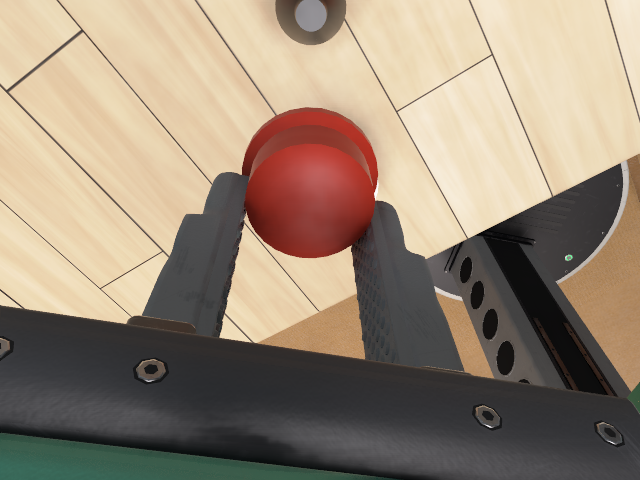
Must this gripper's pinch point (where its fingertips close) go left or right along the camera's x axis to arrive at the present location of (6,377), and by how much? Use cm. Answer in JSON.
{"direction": "left", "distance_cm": 3.4}

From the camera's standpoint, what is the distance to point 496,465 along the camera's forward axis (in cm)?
6.9

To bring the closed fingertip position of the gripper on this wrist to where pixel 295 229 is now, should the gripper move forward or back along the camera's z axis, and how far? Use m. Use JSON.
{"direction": "back", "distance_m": 0.019}

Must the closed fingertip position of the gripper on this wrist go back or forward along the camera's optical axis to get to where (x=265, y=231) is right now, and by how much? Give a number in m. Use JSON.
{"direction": "back", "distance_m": 0.018}

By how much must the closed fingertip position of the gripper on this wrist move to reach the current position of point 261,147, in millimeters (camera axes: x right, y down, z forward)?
(-12, -19, -13)

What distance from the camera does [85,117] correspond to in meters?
0.58

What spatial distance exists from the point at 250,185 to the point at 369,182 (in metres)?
0.03

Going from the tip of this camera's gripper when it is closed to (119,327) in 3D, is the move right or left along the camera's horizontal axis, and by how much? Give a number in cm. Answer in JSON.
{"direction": "left", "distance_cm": 2.5}

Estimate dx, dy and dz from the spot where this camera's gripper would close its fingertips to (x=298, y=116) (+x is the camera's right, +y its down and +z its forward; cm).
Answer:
(-0.1, -2.8, -1.6)

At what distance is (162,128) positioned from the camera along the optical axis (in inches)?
23.08

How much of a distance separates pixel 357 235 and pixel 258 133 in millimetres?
43

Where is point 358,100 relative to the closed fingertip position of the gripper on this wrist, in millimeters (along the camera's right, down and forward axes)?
(50, -152, 408)

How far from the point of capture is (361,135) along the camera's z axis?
15.2cm

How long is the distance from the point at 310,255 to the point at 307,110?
4.4 centimetres

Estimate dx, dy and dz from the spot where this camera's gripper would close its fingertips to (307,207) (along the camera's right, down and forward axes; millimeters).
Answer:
(2, 0, -23)

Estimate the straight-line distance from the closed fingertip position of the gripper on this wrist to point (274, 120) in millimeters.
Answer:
32

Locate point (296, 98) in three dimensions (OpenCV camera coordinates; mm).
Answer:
(-27, -162, 570)

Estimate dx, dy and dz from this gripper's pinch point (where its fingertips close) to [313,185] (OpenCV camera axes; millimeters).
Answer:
(4, -6, -27)

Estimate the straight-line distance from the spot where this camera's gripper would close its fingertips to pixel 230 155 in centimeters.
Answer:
46.3

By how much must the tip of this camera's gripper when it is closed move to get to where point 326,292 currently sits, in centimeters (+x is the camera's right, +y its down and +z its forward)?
(1.5, 8.6, 56.0)
